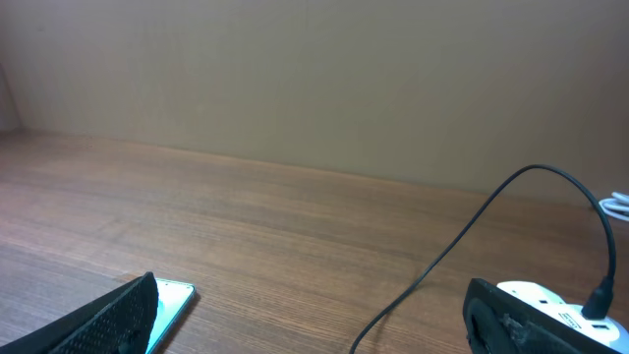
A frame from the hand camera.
Camera distance of pixel column 42, row 281? Use cm. Digits only.
35.1

What's the range from the camera to the phone at pixel column 174, row 298? Use cm. Digits only.
32.1

What is the range offset of pixel column 387, row 130 behind pixel column 391, row 278? Use cm. Digits only.
22.3

